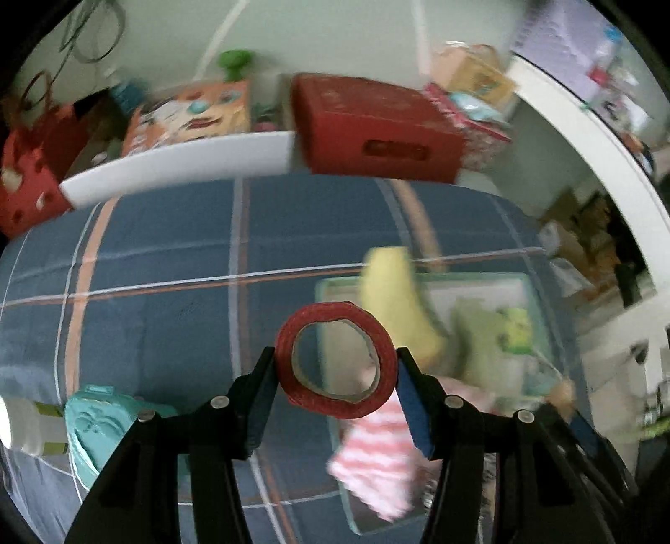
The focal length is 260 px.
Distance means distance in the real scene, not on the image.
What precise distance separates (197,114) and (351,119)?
0.884 ft

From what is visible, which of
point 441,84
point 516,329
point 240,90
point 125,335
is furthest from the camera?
point 441,84

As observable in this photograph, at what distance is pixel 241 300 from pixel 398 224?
215 millimetres

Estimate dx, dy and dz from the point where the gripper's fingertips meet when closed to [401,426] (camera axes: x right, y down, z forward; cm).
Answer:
(4.5, 5.6, 1.8)

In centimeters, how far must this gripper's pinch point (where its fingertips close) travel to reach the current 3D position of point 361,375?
10.4

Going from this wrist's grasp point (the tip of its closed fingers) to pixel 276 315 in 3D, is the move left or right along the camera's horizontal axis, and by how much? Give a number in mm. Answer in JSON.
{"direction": "left", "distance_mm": 55}

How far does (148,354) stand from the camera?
0.196 metres

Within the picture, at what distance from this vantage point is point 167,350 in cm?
20.3

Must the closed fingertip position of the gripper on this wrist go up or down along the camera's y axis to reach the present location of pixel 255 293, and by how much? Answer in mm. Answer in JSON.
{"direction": "up", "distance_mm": 29}

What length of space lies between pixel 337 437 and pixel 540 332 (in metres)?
0.299

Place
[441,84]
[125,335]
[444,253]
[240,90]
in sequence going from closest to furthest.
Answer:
[125,335] → [444,253] → [240,90] → [441,84]

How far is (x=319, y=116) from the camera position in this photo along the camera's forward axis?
0.356 metres

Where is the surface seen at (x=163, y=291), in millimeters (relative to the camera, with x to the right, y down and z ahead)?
(-177, 3, 225)

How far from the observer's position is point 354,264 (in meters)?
0.282

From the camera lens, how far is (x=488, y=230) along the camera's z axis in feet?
1.189

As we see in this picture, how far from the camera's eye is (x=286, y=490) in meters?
0.172

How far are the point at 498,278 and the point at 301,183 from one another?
0.304 metres

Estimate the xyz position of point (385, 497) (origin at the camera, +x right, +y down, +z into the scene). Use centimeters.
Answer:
(3.8, 15.3, 13.9)

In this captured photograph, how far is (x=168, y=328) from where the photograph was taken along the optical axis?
0.212 metres

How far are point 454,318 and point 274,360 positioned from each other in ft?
0.765

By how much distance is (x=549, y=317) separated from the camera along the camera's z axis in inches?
12.16

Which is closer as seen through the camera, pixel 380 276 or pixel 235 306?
pixel 380 276

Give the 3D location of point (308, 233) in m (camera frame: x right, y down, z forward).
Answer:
(-0.029, -0.062, 0.289)

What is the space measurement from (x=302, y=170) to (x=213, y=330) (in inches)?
13.09

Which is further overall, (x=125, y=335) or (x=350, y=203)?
(x=350, y=203)

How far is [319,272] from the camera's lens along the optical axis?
27.0 centimetres

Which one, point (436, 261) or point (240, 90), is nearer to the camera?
point (436, 261)
